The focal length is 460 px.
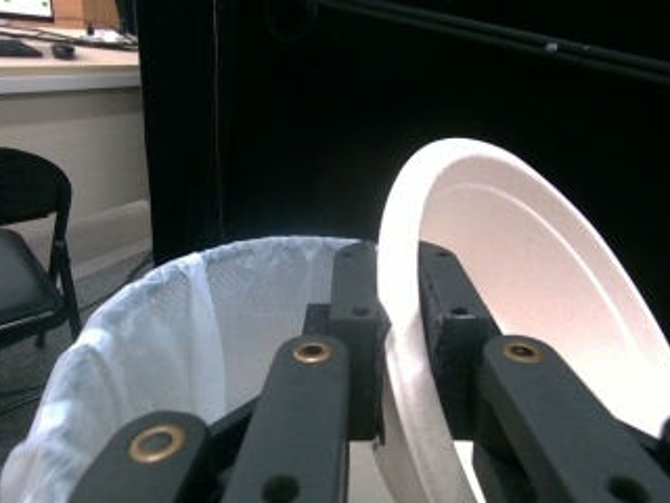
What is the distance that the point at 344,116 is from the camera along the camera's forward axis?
126.8 centimetres

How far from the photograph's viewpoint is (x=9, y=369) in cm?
130.6

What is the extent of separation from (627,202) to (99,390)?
1.054 meters

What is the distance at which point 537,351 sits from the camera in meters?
0.070

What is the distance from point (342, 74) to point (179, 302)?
3.651ft

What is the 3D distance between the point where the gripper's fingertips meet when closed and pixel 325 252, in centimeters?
18.0

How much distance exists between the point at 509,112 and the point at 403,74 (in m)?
0.282

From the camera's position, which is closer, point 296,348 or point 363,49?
point 296,348

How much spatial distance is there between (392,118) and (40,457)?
1.154 meters

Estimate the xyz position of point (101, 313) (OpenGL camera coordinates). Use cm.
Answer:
(-10.0, -2.6, -19.6)

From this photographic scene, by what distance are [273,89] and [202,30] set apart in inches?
9.65

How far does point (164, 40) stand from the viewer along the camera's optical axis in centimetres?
121.4

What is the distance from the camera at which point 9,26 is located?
1.577 m

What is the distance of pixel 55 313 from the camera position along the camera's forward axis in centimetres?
96.2

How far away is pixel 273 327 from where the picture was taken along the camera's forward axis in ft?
0.968

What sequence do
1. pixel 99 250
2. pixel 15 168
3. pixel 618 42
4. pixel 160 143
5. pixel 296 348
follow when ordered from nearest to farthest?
1. pixel 296 348
2. pixel 15 168
3. pixel 618 42
4. pixel 160 143
5. pixel 99 250

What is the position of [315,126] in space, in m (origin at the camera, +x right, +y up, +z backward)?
(-0.058, 0.365, -1.335)

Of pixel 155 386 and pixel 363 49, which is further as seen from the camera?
pixel 363 49

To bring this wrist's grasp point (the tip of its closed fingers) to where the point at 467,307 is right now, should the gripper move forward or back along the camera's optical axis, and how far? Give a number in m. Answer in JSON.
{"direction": "back", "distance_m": 0.033}

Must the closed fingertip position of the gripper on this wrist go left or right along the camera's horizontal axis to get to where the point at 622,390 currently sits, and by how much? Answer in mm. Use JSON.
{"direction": "right", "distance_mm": 109}

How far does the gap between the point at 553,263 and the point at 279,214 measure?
4.487 ft

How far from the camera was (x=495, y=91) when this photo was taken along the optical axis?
40.04 inches

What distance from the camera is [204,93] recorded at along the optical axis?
137.4cm

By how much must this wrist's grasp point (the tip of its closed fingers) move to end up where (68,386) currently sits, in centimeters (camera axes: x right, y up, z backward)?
(-10.6, -4.0, -4.7)

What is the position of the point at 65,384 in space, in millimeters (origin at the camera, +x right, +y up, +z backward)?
(-94, -47, -161)

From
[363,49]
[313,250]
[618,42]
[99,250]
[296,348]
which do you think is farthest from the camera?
[99,250]

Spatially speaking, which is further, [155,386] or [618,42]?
[618,42]
